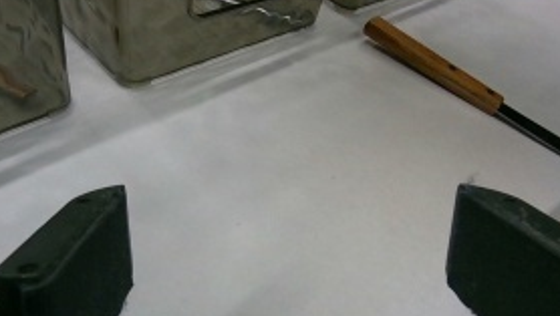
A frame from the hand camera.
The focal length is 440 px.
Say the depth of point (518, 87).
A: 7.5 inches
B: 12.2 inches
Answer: B: 12.2 inches
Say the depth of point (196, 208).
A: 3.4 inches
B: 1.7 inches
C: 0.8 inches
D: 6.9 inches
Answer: D: 6.9 inches
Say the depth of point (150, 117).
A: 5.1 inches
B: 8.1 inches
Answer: B: 8.1 inches
